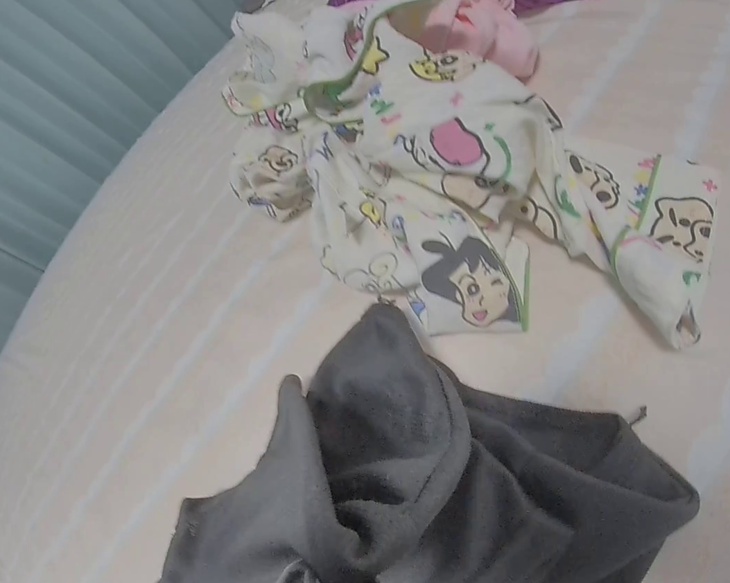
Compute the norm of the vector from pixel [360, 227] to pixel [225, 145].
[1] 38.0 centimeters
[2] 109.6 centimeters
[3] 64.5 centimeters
[1] 38.0 centimeters
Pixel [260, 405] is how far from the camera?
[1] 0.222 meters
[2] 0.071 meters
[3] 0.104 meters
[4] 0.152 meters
[1] 0.222 meters
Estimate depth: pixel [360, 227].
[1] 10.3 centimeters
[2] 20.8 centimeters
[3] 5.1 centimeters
[2] 20.8 centimeters
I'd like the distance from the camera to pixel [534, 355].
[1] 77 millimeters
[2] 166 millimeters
[2] 166 millimeters
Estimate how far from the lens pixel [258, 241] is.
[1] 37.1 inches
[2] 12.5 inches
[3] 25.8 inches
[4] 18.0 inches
[2] 12.5 inches
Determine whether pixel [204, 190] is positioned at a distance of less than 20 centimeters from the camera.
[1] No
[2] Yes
[1] No
